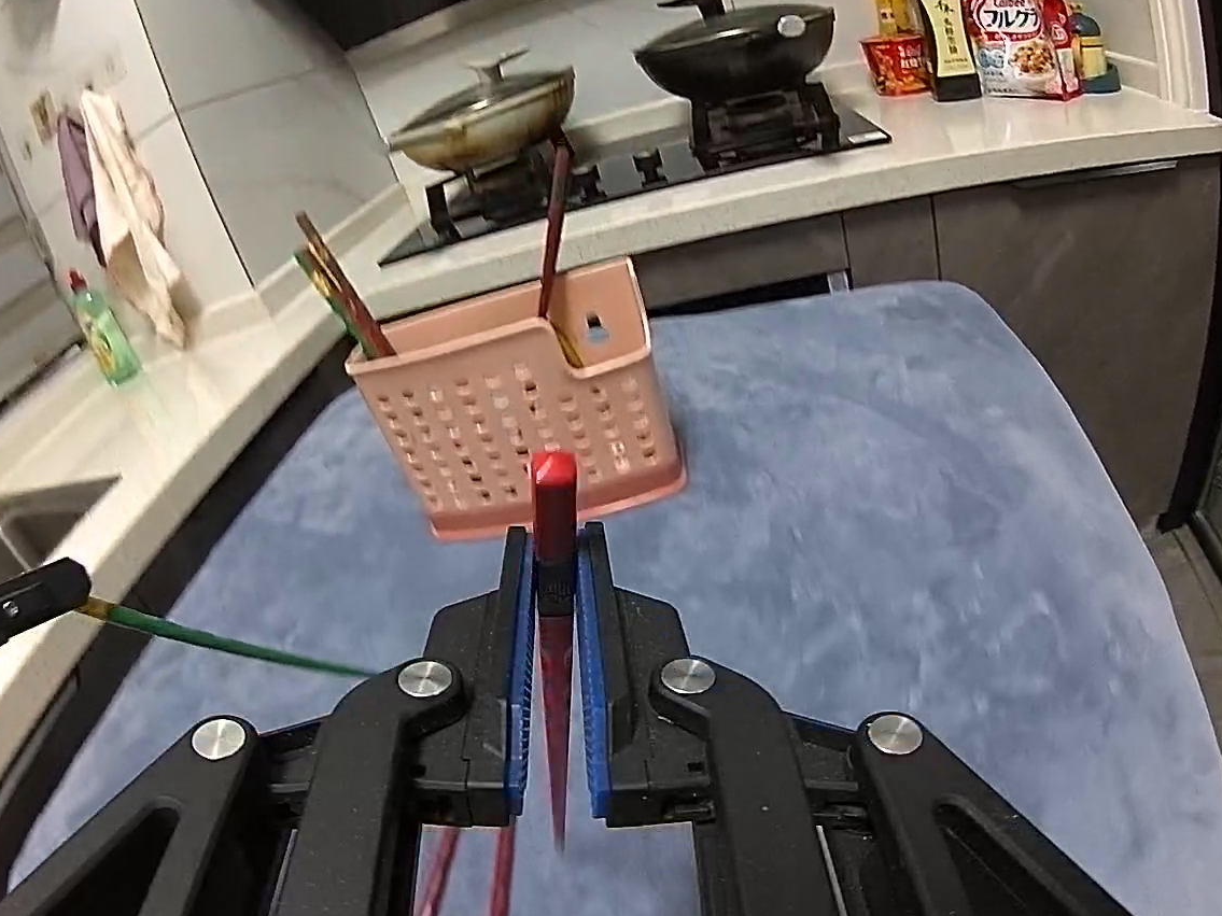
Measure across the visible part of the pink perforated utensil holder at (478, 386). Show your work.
Physical size ~ 17.7 cm
Opposite edges: (390, 446), (654, 373)
Size in the image = sqrt((654 - 390)**2 + (446 - 373)**2) = 274 px
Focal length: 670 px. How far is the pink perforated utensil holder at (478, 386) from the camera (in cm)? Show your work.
Depth = focal length * physical size / size in the image = 670 * 17.7 / 274 = 43.3 cm
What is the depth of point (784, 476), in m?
0.41
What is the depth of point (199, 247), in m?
0.90
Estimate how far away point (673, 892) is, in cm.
21.1
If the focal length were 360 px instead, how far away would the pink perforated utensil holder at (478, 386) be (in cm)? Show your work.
Depth = focal length * physical size / size in the image = 360 * 17.7 / 274 = 23.3 cm
